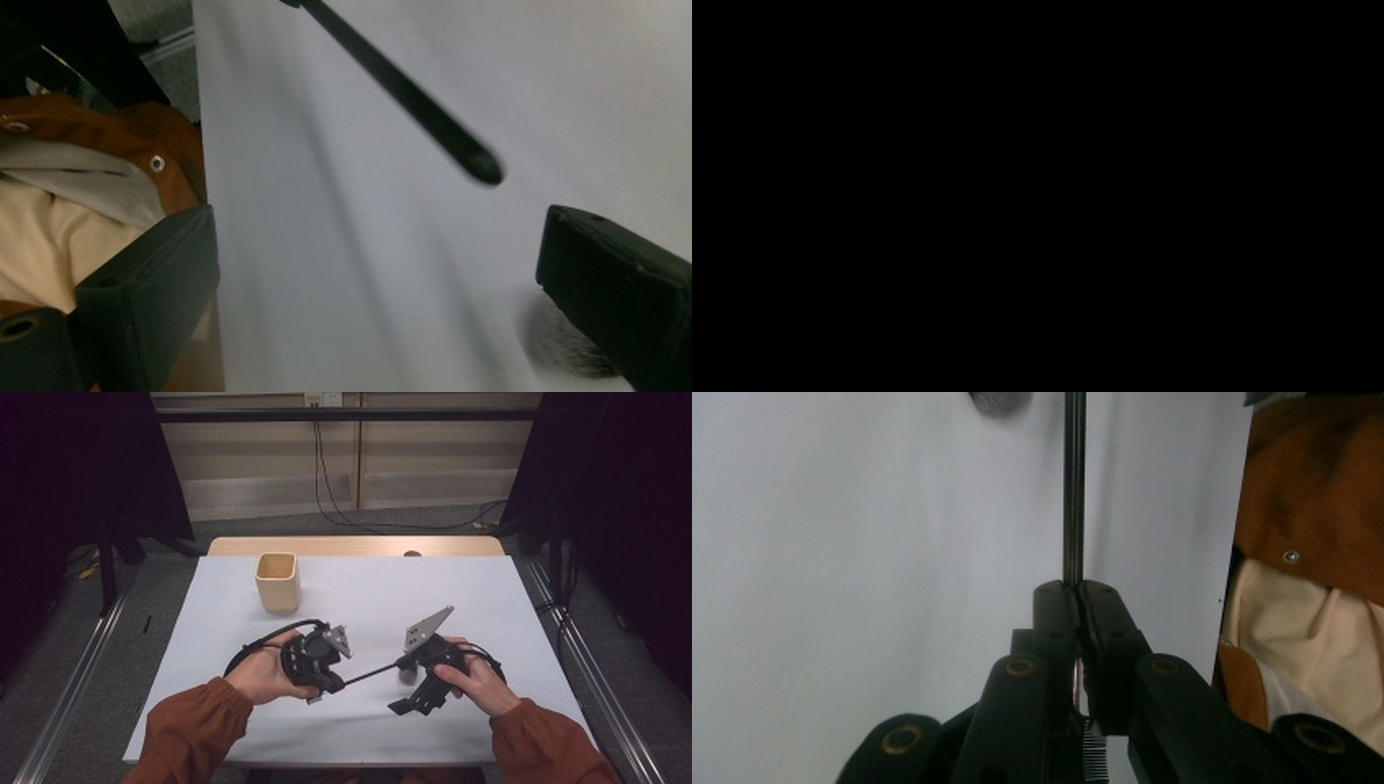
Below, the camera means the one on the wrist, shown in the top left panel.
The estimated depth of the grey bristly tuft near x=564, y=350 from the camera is 14.7 centimeters.
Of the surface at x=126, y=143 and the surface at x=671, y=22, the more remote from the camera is the surface at x=126, y=143.
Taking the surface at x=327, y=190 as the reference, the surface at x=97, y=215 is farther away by 5.2 centimeters.
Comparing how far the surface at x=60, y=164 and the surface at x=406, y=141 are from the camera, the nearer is the surface at x=406, y=141.
